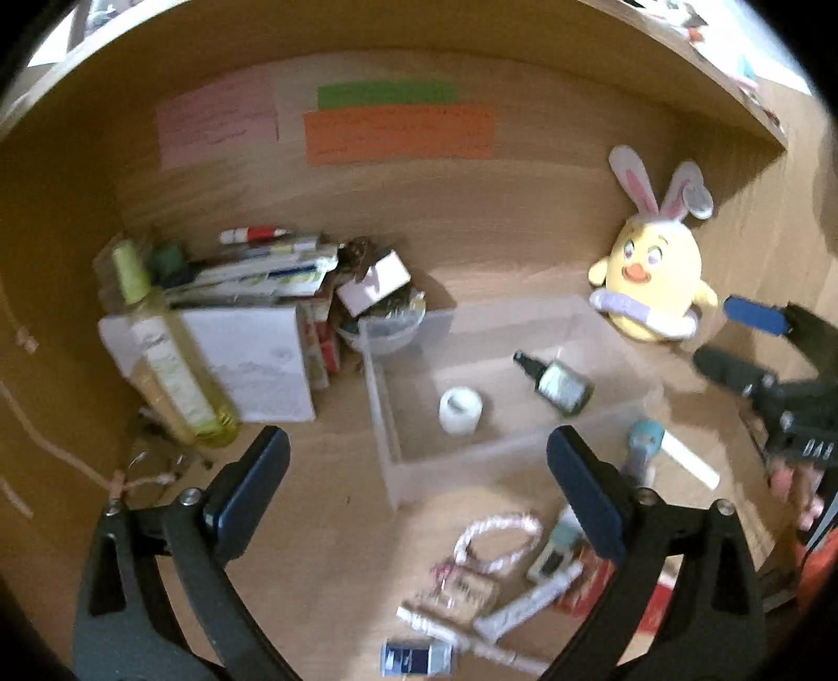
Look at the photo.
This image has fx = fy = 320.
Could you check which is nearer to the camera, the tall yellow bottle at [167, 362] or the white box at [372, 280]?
The tall yellow bottle is closer.
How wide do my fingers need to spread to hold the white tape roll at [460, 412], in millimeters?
Best guess: 39 millimeters.
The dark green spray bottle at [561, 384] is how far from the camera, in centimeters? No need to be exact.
Roughly 29 centimeters from the viewpoint.
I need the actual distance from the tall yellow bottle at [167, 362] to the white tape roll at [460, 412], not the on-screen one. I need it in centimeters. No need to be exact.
Close to 26 centimeters.
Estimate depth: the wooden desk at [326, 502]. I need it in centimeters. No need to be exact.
Estimated at 24 centimeters.
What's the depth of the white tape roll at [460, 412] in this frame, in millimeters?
The camera is 287 millimeters from the white tape roll at [460, 412].
